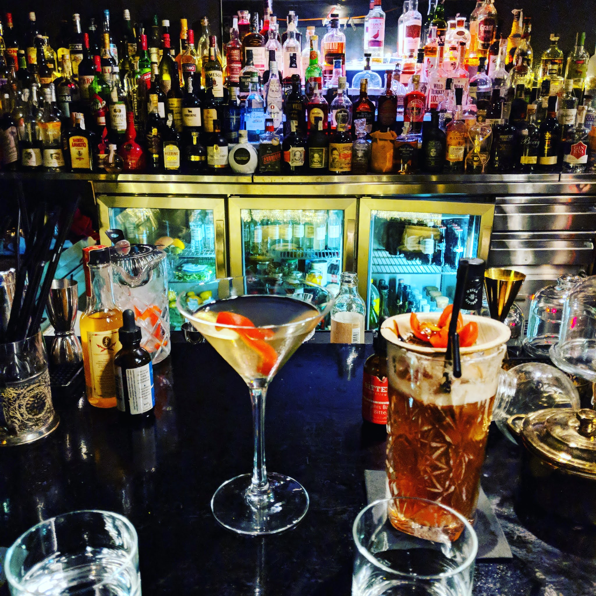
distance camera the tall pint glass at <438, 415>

Roughly 56.5 centimeters from the viewpoint.

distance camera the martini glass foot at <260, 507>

Roughly 62.7 centimeters from the viewpoint.

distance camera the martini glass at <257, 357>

Roughly 61.7 centimeters from the viewpoint.

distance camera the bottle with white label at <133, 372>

Roughly 72.3 centimeters from the viewpoint.

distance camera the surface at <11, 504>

Roughly 62.6 centimeters from the viewpoint.

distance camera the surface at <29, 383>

Roughly 69.4 centimeters from the viewpoint.

